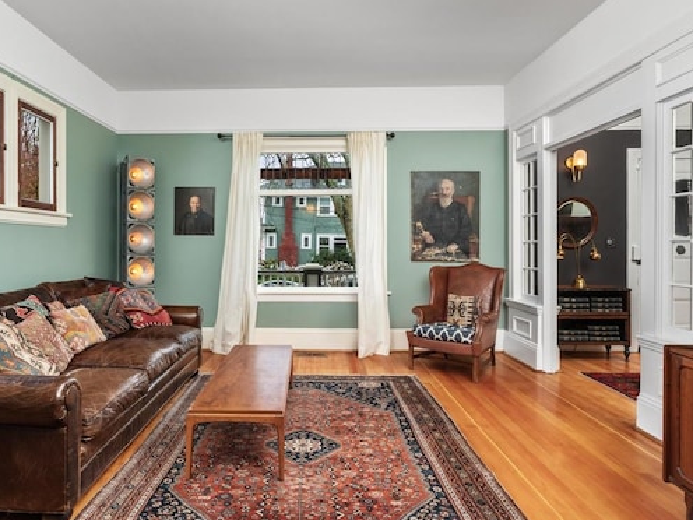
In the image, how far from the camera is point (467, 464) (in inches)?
105

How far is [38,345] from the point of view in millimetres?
2626

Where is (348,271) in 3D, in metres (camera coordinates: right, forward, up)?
(0.01, 5.73, -0.14)

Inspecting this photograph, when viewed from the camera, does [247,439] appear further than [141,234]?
No

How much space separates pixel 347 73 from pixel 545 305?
3069 millimetres

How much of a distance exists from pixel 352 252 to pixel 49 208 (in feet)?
10.6

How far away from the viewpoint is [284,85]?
17.3ft

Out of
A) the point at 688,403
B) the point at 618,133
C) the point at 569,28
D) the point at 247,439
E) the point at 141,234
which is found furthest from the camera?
the point at 618,133

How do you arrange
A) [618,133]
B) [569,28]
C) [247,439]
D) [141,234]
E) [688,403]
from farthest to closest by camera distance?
[618,133], [141,234], [569,28], [247,439], [688,403]

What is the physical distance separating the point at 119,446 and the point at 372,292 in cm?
329

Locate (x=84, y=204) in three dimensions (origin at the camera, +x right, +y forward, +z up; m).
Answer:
(-2.63, 4.50, 0.55)

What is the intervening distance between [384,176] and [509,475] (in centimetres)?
353

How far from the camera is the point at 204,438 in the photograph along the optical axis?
287 centimetres

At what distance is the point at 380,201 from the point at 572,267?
2.46m

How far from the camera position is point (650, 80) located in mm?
3208

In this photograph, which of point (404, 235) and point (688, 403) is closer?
point (688, 403)

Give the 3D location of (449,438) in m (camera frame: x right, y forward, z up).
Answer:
(0.63, 3.03, -1.11)

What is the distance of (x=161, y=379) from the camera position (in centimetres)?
314

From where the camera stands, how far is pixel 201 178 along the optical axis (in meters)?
5.40

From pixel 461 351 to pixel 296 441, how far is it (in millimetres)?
2050

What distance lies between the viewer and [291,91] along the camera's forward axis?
536cm

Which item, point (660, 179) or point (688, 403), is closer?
point (688, 403)

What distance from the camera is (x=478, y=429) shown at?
10.5 feet
